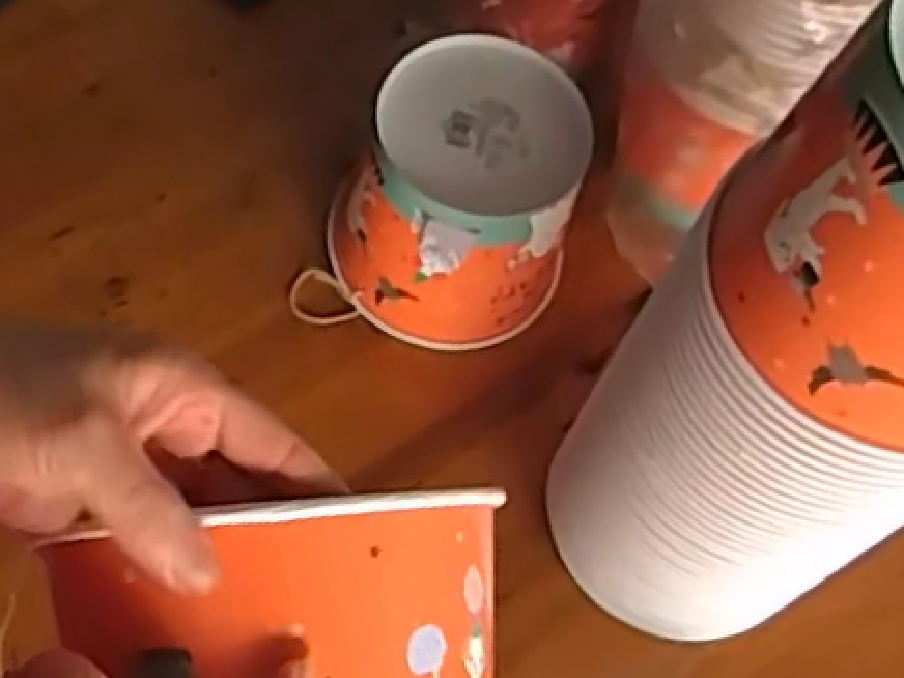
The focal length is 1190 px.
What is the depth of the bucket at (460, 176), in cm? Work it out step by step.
Edges: (530, 48), (403, 344)
Real size ≈ 20.8 cm
Size in the image = sqrt((530 - 403)^2 + (344 - 48)^2) = 322 px
Distance from the camera = focal length * real size / size in the image = 1190 * 20.8 / 322 = 76.9 cm
